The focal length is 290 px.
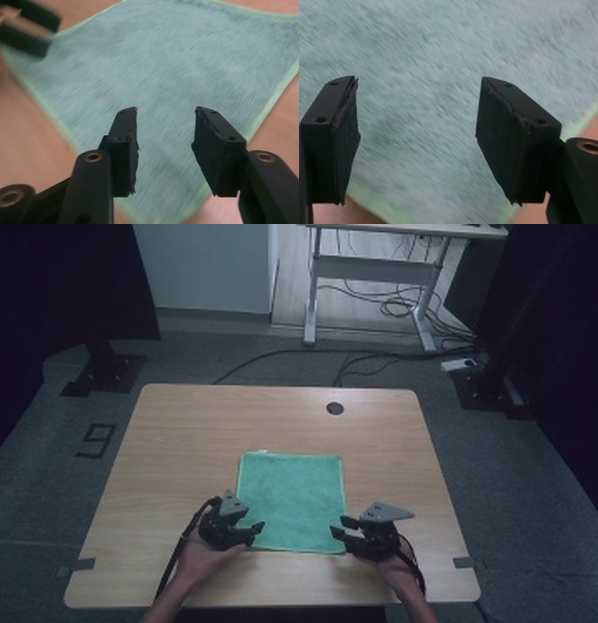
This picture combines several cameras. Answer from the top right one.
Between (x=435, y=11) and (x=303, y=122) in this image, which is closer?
(x=303, y=122)

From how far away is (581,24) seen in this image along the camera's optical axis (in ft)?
0.623

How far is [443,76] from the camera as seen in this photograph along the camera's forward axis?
0.152 meters

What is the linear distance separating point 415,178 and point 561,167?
0.217ft

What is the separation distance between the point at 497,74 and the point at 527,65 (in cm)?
1.9

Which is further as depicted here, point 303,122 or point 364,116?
point 364,116

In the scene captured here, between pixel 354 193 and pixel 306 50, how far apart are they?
0.081 meters

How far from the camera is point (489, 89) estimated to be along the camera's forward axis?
0.095m

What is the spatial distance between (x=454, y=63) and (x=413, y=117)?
4.0cm

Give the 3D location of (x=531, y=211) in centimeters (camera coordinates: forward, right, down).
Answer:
(13.0, 3.5, 4.3)

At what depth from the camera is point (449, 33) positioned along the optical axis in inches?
6.53

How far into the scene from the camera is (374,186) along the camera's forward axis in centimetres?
12.0

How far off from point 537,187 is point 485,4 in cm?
13.3

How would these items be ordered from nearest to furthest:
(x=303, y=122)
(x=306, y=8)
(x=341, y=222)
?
(x=303, y=122)
(x=341, y=222)
(x=306, y=8)

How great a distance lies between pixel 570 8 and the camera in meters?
0.195

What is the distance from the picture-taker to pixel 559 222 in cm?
7.6

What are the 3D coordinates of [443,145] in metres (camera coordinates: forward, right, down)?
(0.135, -0.003, 0.016)

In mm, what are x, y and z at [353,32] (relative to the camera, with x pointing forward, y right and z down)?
(153, -53, -45)

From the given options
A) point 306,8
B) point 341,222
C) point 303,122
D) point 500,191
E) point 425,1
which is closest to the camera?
point 303,122

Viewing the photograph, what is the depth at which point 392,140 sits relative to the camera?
0.130m

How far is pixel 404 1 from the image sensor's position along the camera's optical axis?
6.71 inches

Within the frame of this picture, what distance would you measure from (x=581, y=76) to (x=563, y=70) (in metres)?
0.010

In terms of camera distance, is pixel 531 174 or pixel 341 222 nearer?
pixel 531 174
